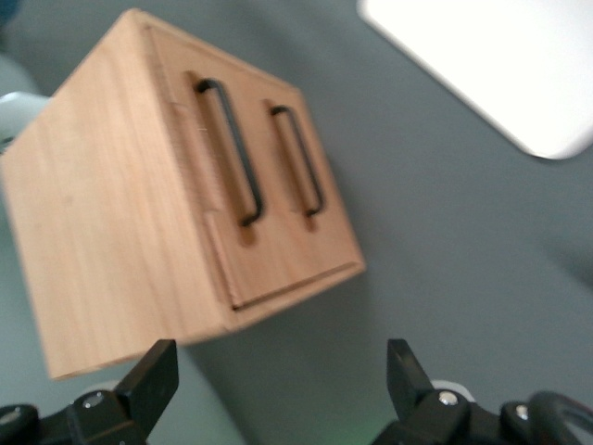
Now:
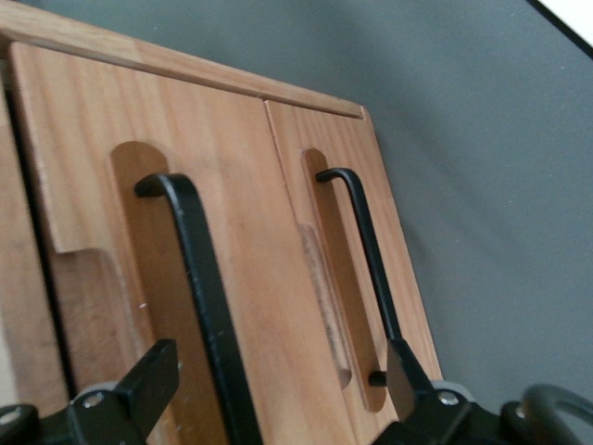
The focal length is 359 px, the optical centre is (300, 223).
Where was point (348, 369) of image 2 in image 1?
[296, 210]
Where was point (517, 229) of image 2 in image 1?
[391, 147]
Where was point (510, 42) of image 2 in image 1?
[376, 47]
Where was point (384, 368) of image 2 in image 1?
[320, 218]
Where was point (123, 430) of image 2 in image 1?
on the gripper
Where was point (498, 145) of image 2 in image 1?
[376, 102]
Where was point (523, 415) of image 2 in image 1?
on the gripper
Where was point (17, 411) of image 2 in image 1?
on the gripper
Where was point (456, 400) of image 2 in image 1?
on the gripper
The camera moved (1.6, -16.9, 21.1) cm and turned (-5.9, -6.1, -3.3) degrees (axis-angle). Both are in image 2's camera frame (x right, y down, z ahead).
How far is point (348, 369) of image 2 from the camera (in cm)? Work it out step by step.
In image 1: (296, 210)
Lens distortion: small
Corrected for the turn = (296, 210) rotated by (5.9, 6.1, 3.3) degrees = (336, 173)
Shift in y = 173 - 369 = -196 px
Pixels from centre = 173 - 223 = -50 px
Depth = (focal length * move down - pixels from centre * move ahead) / shift = (359 * (-16.9) - (-50) * 21.1) / (-196) = (-6067.1 - (-1055)) / (-196) = -5012.1 / (-196) = 25.6 cm
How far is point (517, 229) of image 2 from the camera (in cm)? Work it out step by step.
In image 1: (391, 147)
Lens distortion: small
Corrected for the turn = (391, 147) rotated by (5.9, 6.1, 3.3) degrees = (442, 111)
Shift in y = 111 - 229 = -118 px
Pixels from centre = 111 - 223 = -112 px
Depth = (focal length * move down - pixels from centre * move ahead) / shift = (359 * (-16.9) - (-112) * 21.1) / (-118) = (-6067.1 - (-2363.2)) / (-118) = -3703.9 / (-118) = 31.4 cm
